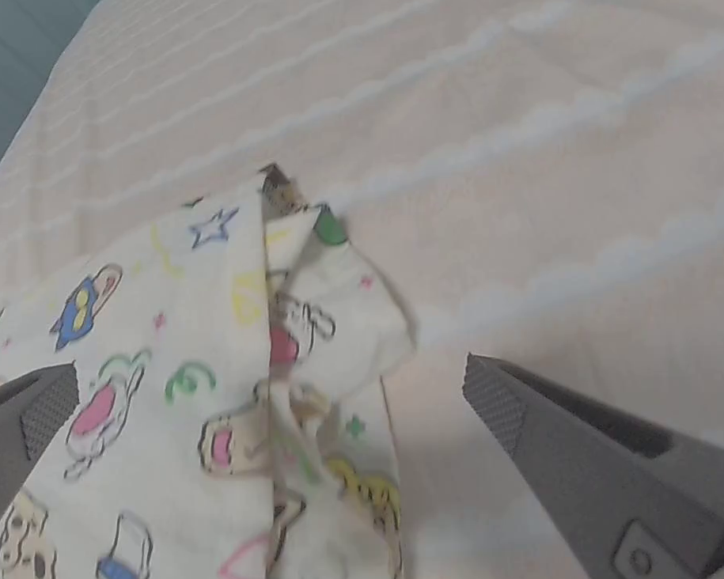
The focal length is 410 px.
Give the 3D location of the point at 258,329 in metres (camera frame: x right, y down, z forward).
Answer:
(-0.040, 0.017, 0.161)

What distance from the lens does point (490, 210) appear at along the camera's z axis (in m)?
0.184

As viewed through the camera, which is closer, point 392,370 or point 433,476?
point 433,476

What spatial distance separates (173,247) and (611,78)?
23.4 cm

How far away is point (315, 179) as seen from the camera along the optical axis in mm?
227

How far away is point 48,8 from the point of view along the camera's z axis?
934mm

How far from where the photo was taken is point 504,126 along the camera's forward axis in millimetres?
196

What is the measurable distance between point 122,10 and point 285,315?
883 millimetres

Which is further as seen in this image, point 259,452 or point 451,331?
point 451,331

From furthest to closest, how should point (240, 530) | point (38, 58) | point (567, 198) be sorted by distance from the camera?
point (38, 58)
point (567, 198)
point (240, 530)

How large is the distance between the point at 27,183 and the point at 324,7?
0.431 metres

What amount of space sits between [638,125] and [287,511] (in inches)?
8.39

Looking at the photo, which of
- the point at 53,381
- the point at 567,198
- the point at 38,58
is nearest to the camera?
the point at 53,381

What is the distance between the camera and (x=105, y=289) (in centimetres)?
18.4

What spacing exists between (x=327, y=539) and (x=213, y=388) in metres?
0.068

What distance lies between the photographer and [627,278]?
0.152m

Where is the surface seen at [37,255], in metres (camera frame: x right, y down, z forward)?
(-0.299, -0.014, 0.310)

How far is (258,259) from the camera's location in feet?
0.550

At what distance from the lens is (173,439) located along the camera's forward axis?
151 mm

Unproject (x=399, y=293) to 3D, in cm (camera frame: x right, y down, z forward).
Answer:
(1.6, 0.2, 18.5)

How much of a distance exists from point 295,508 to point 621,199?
0.558ft

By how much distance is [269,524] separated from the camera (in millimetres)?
131

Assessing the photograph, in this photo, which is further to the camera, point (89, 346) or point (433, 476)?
point (89, 346)
